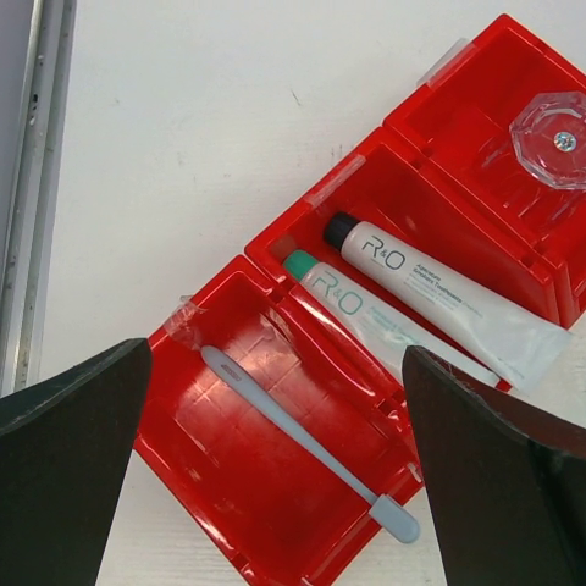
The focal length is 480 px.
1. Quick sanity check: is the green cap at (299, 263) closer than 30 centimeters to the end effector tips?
yes
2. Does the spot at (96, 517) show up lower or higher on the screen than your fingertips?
lower
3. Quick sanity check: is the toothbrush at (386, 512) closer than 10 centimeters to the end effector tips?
no
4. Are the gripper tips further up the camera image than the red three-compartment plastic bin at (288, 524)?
yes
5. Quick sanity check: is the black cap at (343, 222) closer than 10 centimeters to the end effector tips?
no
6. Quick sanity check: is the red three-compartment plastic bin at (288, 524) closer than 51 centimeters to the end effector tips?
yes
